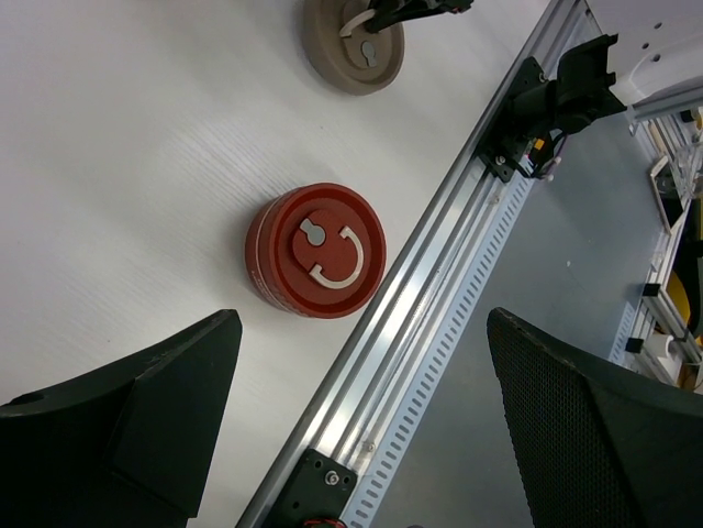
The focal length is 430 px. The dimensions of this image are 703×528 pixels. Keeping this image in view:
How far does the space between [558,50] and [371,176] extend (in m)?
0.448

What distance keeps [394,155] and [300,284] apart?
0.211m

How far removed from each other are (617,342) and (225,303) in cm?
70.9

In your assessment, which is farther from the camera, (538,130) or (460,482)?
(538,130)

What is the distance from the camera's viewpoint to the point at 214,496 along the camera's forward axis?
36.6 cm

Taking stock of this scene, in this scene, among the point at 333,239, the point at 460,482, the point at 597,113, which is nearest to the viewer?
the point at 333,239

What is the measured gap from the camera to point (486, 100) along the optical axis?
0.578 metres

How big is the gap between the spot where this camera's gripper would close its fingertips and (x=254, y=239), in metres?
0.228

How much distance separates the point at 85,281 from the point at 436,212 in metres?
0.370

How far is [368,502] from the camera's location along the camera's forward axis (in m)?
0.453

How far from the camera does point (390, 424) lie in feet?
1.546

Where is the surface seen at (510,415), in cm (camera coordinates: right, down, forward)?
(4.5, 4.5, 12.7)

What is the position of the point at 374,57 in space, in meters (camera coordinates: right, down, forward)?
(0.017, -0.209, 0.432)

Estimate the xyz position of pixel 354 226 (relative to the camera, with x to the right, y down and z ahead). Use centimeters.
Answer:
(-0.3, -3.4, 38.3)

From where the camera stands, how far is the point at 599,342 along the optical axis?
0.725m

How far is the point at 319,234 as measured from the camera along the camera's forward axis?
0.357 meters

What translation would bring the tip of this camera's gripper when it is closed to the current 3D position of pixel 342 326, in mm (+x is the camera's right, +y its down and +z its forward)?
(-16, 44, 293)

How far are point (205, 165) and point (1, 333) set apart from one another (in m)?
0.190

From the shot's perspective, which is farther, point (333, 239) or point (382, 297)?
point (382, 297)

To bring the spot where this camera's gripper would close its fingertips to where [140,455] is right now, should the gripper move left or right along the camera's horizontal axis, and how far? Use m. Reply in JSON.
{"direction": "left", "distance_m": 0.044}

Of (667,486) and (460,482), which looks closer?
(667,486)

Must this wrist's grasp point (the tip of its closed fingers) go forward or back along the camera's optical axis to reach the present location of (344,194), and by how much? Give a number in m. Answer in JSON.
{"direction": "forward", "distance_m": 0.223}

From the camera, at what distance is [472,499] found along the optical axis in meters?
0.542

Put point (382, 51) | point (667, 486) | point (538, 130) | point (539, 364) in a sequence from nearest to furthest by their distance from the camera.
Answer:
point (667, 486), point (539, 364), point (382, 51), point (538, 130)

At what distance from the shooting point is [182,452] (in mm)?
104

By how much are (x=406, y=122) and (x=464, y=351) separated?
28.7cm

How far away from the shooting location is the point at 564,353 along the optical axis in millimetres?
100
